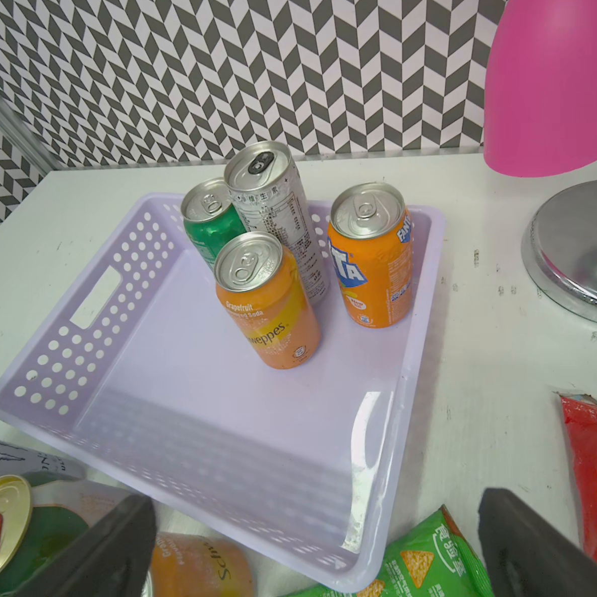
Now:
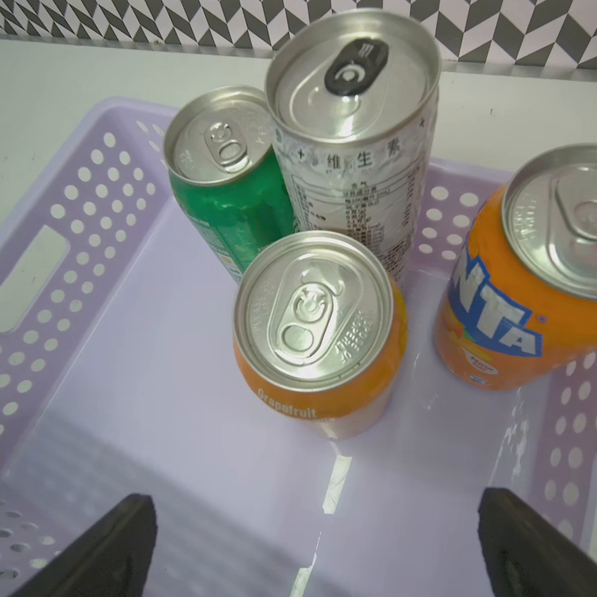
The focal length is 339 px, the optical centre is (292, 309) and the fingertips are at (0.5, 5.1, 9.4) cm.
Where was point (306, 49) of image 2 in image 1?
[242, 158]
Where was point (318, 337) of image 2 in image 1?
[251, 271]
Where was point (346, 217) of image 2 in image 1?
[264, 224]
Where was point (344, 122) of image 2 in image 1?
[256, 183]
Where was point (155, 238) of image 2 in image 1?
[173, 277]
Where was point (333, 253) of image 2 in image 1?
[258, 240]
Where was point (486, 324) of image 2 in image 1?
[341, 270]
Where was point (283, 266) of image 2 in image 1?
[236, 250]
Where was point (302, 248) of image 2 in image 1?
[243, 240]
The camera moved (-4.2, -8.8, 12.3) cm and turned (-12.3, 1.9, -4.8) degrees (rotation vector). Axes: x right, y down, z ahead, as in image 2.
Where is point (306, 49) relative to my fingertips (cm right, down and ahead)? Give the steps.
Match in image 1: (242, 158)
Lens distortion: small
With the camera's turn undone = (242, 158) rotated by (12.3, -1.9, 4.8) degrees = (241, 54)
Disparity in x = 241 - 306 = -65 px
Pixels from centre = 241 - 292 = -51 px
Depth = (focal length × move right - pixels from centre × move ahead) / disparity = (339 × (-4.2) - (-51) × 12.3) / (-65) = (-1423.8 - (-627.3)) / (-65) = -796.5 / (-65) = 12.3 cm
Right of the camera ≈ 0.5 cm
Down from the camera ≈ -8.9 cm
Offset = (right, down, depth) - fingertips = (0.5, -8.9, 12.3) - (0.5, 5.1, 9.4) = (0.0, -14.0, 2.9) cm
Between the fingers? no
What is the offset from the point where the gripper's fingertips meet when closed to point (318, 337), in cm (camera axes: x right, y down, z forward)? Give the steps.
Match in image 1: (251, 271)
Lens distortion: small
With the camera's turn undone = (251, 271) rotated by (12.3, -1.9, 4.8) degrees = (244, 190)
Disparity in y = 190 - 337 = -147 px
Pixels from centre = 190 - 309 = -119 px
Depth = (focal length × move down - pixels from centre × move ahead) / disparity = (339 × (-8.8) - (-119) × 12.3) / (-147) = (-2983.2 - (-1463.7)) / (-147) = -1519.5 / (-147) = 10.3 cm
Right of the camera = (x - centre x) × depth / focal length = (318 - 292) × 10.3 / 339 = 0.8 cm
Down from the camera = (y - centre y) × depth / focal length = (337 - 309) × 10.3 / 339 = 0.9 cm
Offset = (right, down, depth) - fingertips = (0.8, 0.9, 10.3) - (0.5, 5.1, 9.4) = (0.3, -4.2, 0.9) cm
Between the fingers? no
